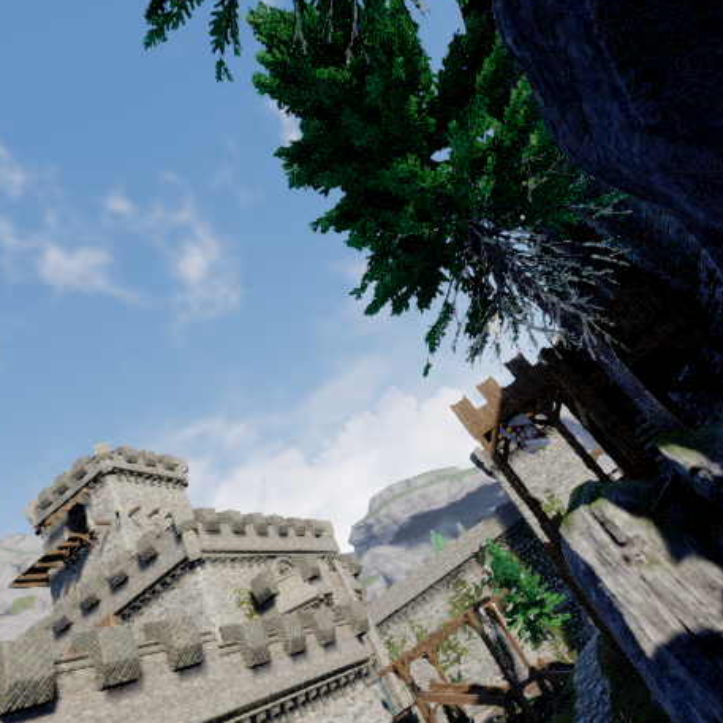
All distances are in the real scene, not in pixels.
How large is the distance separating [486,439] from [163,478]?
133 feet

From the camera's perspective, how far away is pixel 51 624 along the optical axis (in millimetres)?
40251

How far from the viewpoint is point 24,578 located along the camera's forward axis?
4903 cm

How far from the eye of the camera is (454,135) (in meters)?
6.54

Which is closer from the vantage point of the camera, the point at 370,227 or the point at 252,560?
the point at 370,227

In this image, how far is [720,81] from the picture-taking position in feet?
8.14

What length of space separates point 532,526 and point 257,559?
104 feet

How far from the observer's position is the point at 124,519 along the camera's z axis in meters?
48.9

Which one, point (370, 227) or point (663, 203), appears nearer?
point (663, 203)

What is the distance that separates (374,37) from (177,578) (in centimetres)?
3780

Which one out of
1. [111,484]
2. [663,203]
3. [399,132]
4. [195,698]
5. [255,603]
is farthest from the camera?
[111,484]

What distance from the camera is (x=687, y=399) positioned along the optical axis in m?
13.4

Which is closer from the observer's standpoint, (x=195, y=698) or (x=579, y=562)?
(x=579, y=562)

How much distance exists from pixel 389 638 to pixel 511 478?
1812 inches

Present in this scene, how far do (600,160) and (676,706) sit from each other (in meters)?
5.61

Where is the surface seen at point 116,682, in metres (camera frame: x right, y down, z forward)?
(-7.93, 10.48, 17.08)

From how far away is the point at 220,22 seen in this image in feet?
21.6

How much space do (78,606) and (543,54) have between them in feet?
154

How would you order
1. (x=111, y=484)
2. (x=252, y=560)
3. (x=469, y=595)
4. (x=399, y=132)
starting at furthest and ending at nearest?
(x=469, y=595), (x=111, y=484), (x=252, y=560), (x=399, y=132)

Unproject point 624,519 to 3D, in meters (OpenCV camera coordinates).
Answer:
(3.65, 2.19, 6.78)

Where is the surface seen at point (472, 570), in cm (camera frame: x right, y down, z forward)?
(1361, 2531, 6067)

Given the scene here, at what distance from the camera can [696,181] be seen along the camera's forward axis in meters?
2.92

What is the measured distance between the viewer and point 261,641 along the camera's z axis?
2326 cm
